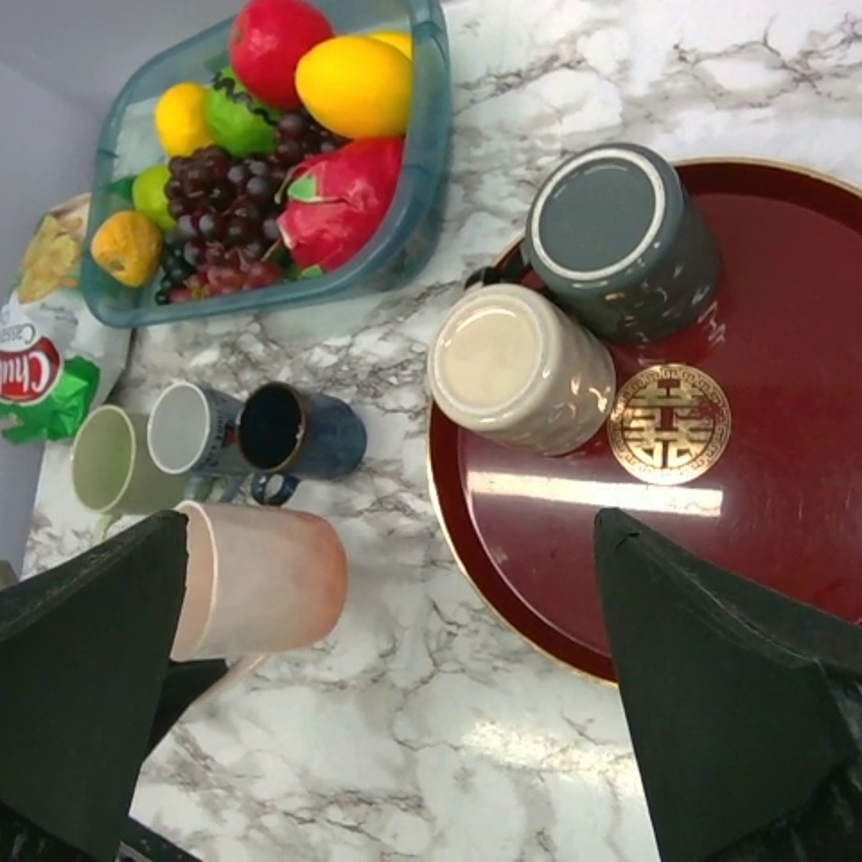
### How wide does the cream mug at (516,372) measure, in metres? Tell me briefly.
Close to 0.077 m.

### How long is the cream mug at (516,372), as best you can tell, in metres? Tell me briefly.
Looks like 0.115 m.

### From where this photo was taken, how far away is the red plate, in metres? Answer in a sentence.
It's about 0.368 m away.

